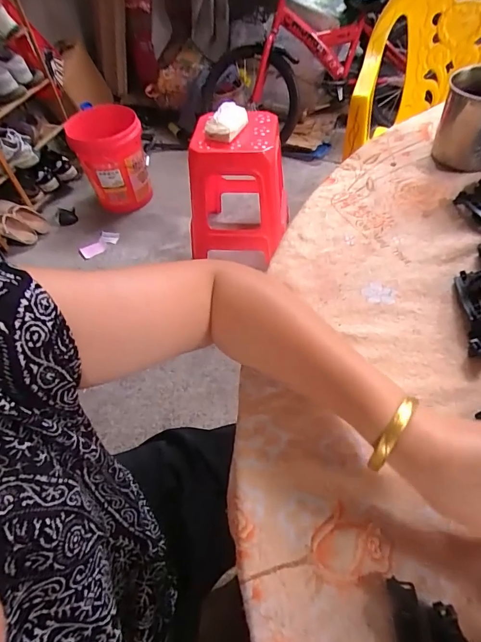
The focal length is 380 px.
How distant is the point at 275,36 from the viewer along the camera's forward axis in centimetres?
162.6

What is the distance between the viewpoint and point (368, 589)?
0.248 metres

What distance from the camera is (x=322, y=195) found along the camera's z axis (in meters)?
0.490

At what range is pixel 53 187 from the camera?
1623 millimetres

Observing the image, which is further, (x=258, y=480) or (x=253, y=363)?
(x=253, y=363)

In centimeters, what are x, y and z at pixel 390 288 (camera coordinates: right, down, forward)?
(15.3, -3.4, 38.7)

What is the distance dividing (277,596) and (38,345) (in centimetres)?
22.2

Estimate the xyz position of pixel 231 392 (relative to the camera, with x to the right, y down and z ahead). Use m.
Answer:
(-0.029, 0.223, 1.178)

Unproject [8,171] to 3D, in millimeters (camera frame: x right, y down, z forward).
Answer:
(-859, -555, 1406)

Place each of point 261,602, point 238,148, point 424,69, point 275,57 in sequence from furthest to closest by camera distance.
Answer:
point 275,57
point 424,69
point 238,148
point 261,602

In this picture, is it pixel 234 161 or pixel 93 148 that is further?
pixel 93 148

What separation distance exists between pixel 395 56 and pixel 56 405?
87.86 inches

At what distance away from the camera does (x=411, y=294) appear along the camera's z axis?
38.0 centimetres

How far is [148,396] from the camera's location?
1177 mm

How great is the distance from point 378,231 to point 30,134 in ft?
5.171

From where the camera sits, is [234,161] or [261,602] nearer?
[261,602]

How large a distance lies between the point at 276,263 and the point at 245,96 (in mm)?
1672

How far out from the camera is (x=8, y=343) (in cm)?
21.8

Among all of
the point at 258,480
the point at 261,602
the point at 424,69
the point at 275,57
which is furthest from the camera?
the point at 275,57

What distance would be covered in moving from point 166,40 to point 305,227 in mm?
1576

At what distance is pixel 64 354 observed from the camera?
0.242 meters

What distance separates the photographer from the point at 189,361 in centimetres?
124.0

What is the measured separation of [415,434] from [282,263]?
0.809 feet
